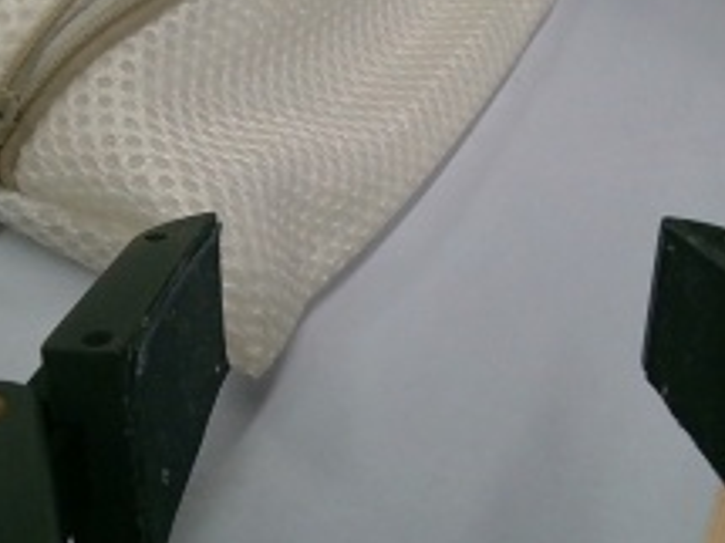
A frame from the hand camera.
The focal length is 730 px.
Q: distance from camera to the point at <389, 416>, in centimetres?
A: 15.7 cm
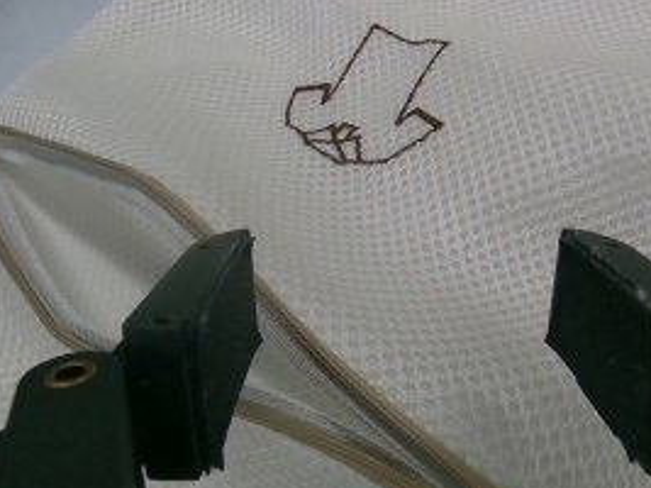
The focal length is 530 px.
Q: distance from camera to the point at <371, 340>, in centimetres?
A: 13.6 cm
